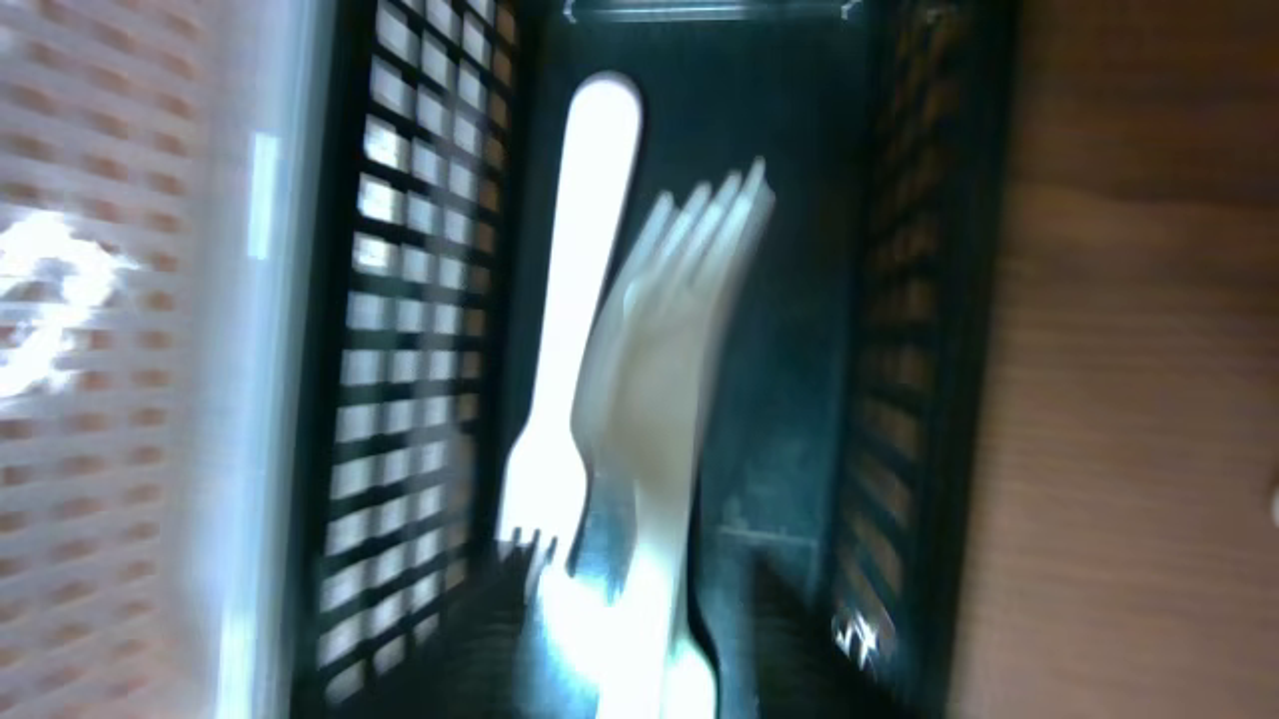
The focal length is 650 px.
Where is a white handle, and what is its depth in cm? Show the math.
Location: (602, 132)
Edges: (558, 427), (611, 75)
Size in the image = sqrt((611 - 558)**2 + (427 - 75)**2) = 356 px
Real size ~ 10.2 cm
Distance = focal length * real size / size in the image = 650 * 10.2 / 356 = 18.6 cm
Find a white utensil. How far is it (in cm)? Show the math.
Location: (544, 488)
Edges: (538, 533), (606, 73)
Size in the image = sqrt((606 - 538)**2 + (533 - 73)**2) = 465 px
Real size ~ 13.4 cm
Distance = focal length * real size / size in the image = 650 * 13.4 / 465 = 18.7 cm
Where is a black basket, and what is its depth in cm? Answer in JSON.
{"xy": [850, 88], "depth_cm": 17.6}
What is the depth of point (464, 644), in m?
0.071
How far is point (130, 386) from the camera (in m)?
0.212
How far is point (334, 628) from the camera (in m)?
0.141
